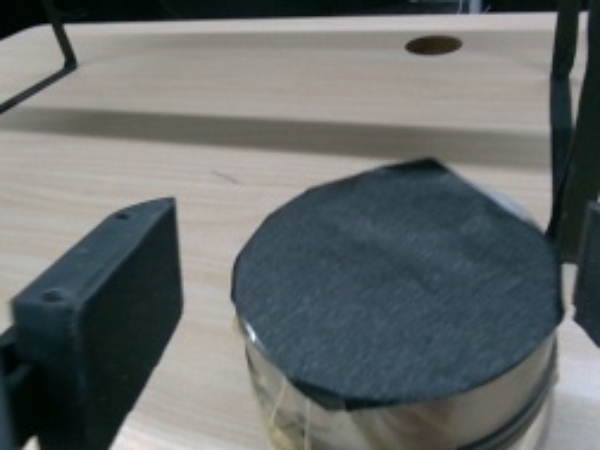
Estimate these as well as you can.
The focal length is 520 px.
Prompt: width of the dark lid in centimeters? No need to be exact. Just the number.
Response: 5

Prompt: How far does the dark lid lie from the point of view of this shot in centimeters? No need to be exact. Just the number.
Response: 8

